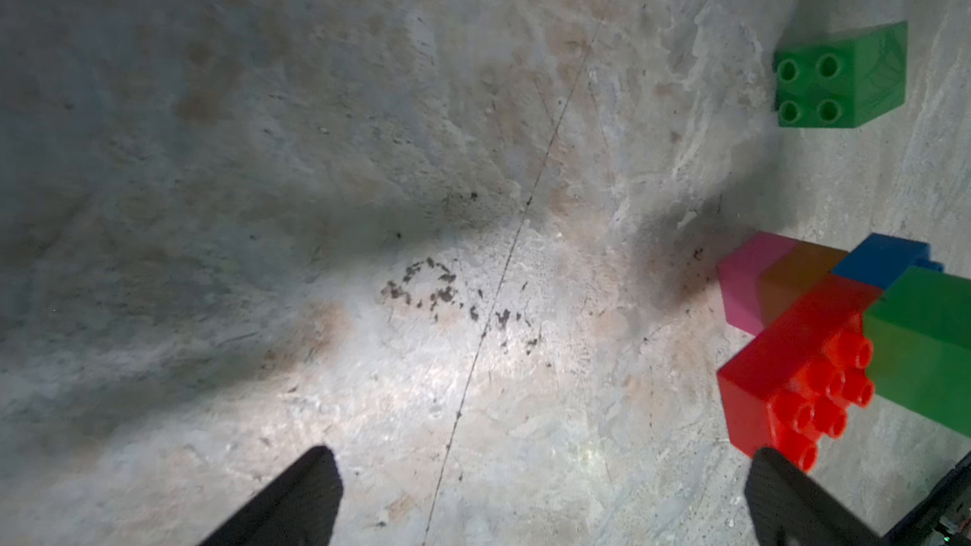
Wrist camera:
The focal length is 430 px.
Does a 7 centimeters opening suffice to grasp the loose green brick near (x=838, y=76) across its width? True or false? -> True
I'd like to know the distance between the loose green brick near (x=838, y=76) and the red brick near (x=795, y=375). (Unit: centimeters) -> 11.1 centimeters
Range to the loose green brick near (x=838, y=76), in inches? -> 6.6 inches
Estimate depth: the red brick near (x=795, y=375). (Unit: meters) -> 0.130 meters
